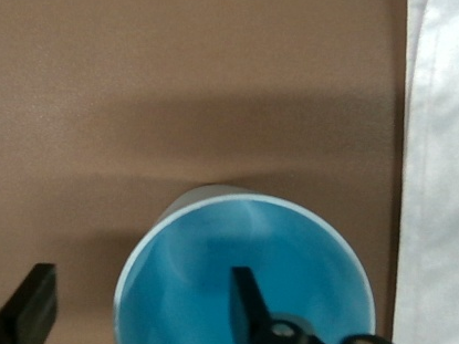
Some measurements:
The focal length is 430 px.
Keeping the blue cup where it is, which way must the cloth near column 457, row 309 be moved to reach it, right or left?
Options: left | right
left
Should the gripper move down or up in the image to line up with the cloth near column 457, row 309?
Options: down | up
down
